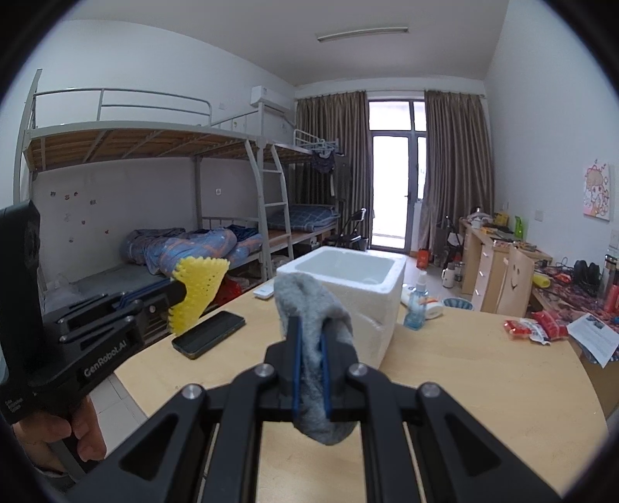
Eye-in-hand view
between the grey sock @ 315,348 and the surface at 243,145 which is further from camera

The surface at 243,145

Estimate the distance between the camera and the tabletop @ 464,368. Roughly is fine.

Around 332 mm

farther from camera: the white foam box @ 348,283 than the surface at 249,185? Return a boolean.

False

